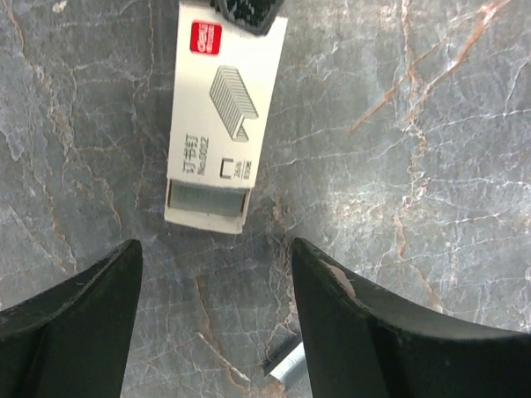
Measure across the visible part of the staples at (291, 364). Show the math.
Real span ~ 1.8 cm
Opposite edges: (275, 348), (303, 375)
Apparent span = sqrt((303 - 275)**2 + (375 - 348)**2) = 39 px
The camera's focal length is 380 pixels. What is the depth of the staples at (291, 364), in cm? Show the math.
Depth = focal length * real span / apparent span = 380 * 1.8 / 39 = 17.5 cm
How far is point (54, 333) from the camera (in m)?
0.070
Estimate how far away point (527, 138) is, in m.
0.136
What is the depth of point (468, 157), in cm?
13.9
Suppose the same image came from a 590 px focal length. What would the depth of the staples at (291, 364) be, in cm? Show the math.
Depth = focal length * real span / apparent span = 590 * 1.8 / 39 = 27.2 cm
